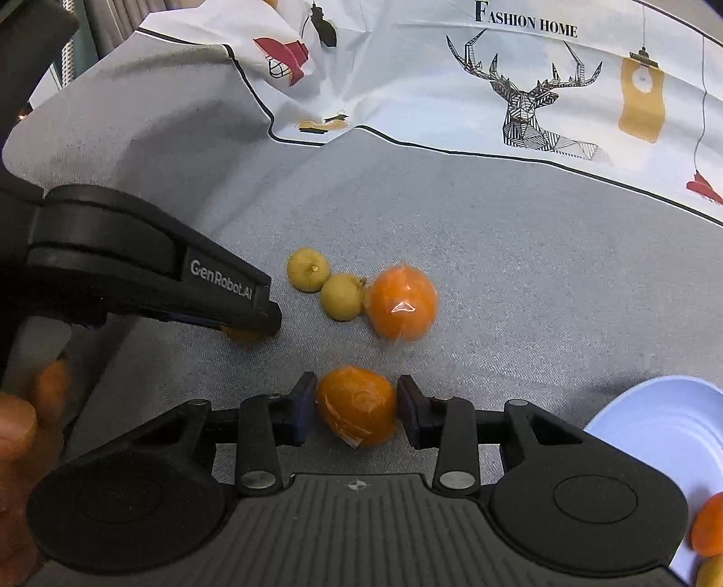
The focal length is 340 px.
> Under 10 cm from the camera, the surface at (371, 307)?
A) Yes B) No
B
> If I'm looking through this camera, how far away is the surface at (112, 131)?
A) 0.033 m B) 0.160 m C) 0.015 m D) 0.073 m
B
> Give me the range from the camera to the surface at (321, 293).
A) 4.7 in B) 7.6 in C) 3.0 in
B
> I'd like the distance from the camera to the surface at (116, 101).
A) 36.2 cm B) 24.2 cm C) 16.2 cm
C
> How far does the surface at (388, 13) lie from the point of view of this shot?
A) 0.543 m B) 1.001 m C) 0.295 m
C
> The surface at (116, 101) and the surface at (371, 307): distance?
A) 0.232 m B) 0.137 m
A
